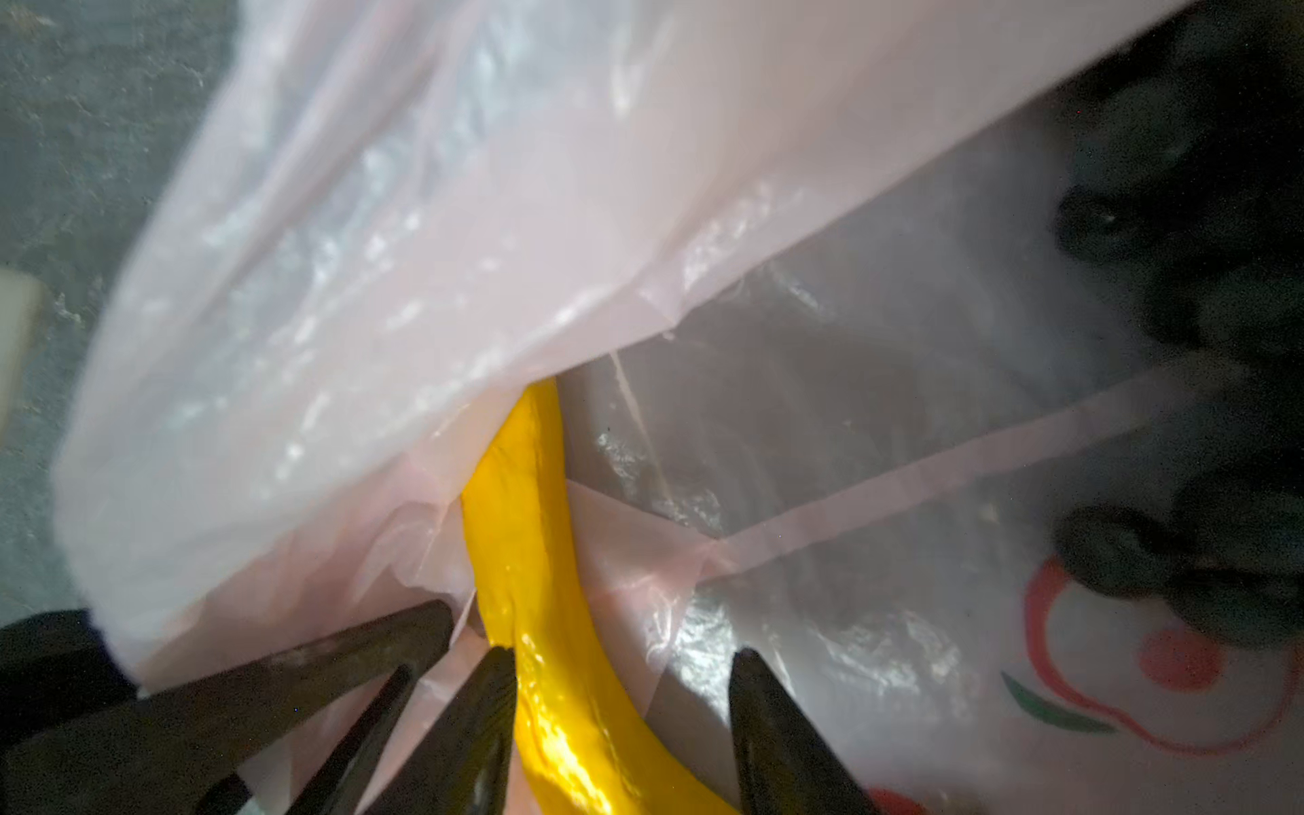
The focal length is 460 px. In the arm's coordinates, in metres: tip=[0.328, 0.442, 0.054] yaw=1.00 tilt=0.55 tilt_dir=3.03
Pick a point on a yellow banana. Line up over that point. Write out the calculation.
Yellow banana: pixel (521, 537)
Going straight down, the gripper lands at: (653, 598)
Error right in the image ≈ -0.032 m
Error up in the image ≈ 0.019 m
Image right, in the arm's axes = (cos(yaw), sin(yaw)) = (cos(1.00), sin(1.00)) = (0.540, 0.841)
Image up, in the arm's axes = (-sin(yaw), cos(yaw)) = (-0.841, 0.540)
Move = error right × image right + error up × image up = -0.032 × (0.540, 0.841) + 0.019 × (-0.841, 0.540) = (-0.033, -0.017) m
Goal = tip + move = (0.328, 0.442) + (-0.033, -0.017) = (0.295, 0.425) m
Distance to move = √((-0.033)² + (-0.017)²) = 0.037 m
Lined up before moving (within 0.02 m)? 0.037 ≥ 0.02, so no
